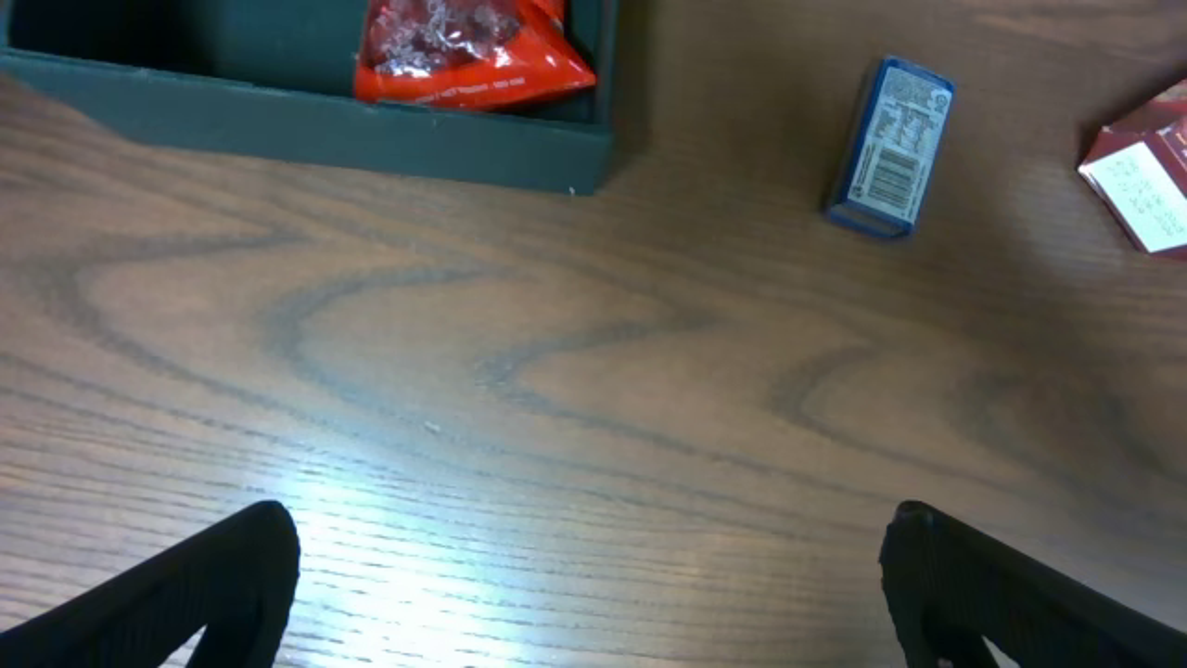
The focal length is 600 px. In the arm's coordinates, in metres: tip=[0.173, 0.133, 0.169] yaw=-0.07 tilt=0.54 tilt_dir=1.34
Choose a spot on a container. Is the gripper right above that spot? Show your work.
Container: at (280, 101)
Spot straight below the gripper: (551, 447)
Gap right in the picture ≈ -0.094 m
Gap up in the picture ≈ 0.122 m
Picture right, in the arm's axes = (cos(yaw), sin(yaw)) = (cos(-0.07), sin(-0.07)) = (0.998, -0.070)
Picture up, in the arm's axes = (-sin(yaw), cos(yaw)) = (0.070, 0.998)
Move = gap right × picture right + gap up × picture up = -0.094 × (0.998, -0.070) + 0.122 × (0.070, 0.998) = (-0.085, 0.128) m
Goal = tip + move = (0.173, 0.133) + (-0.085, 0.128) = (0.088, 0.261) m
Length of the move = √((-0.085)² + 0.128²) = 0.154 m
Lined up (within 0.02 m)? 0.154 ≥ 0.02, so no
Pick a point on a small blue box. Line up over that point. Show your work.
Small blue box: at (894, 145)
Spot straight below the gripper: (551, 447)
Gap right in the picture ≈ 0.157 m
Gap up in the picture ≈ 0.140 m
Picture right, in the arm's axes = (cos(yaw), sin(yaw)) = (cos(-0.07), sin(-0.07)) = (0.998, -0.070)
Picture up, in the arm's axes = (-sin(yaw), cos(yaw)) = (0.070, 0.998)
Move = gap right × picture right + gap up × picture up = 0.157 × (0.998, -0.070) + 0.140 × (0.070, 0.998) = (0.166, 0.129) m
Goal = tip + move = (0.173, 0.133) + (0.166, 0.129) = (0.339, 0.262) m
Length of the move = √(0.166² + 0.129²) = 0.210 m
Lined up before the move (within 0.02 m)? 0.210 ≥ 0.02, so no
